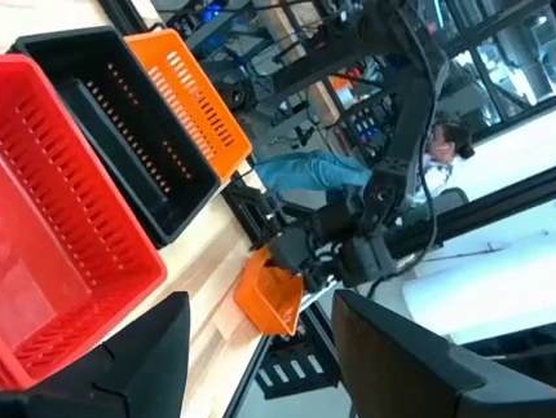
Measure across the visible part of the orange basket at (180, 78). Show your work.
Physical size ≈ 15.1 cm
Opposite edges: (148, 32), (238, 164)
Apparent size = sqrt((238 - 148)^2 + (164 - 32)^2) = 160 px
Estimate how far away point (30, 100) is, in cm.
24.6
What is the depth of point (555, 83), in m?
4.208
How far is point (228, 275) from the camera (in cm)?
70.9
